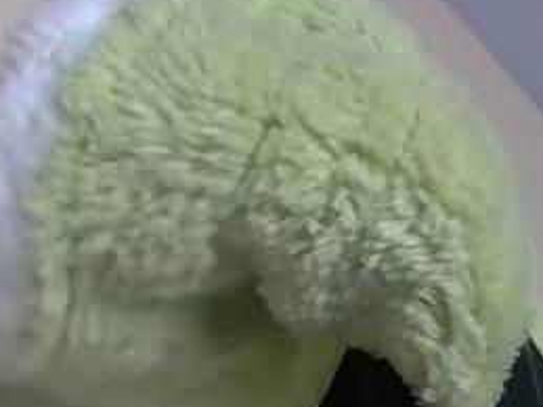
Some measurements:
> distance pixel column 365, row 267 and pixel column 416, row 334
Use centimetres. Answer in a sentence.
A string stretched from pixel column 365, row 267 to pixel column 416, row 334 would measure 0.9 cm.
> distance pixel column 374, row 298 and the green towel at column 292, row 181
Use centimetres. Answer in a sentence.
A string stretched from pixel column 374, row 298 to the green towel at column 292, row 181 would measure 1.6 cm.
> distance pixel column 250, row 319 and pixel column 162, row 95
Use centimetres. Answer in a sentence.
A string stretched from pixel column 250, row 319 to pixel column 162, row 95 would measure 3.4 cm.
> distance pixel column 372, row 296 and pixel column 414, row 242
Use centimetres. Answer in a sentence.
A string stretched from pixel column 372, row 296 to pixel column 414, row 242 would measure 0.8 cm.
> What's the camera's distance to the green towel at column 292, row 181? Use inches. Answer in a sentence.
Seen from the camera, the green towel at column 292, row 181 lies at a depth of 3.6 in.
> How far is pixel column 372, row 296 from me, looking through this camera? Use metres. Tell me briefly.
Pixel column 372, row 296 is at a depth of 0.092 m.
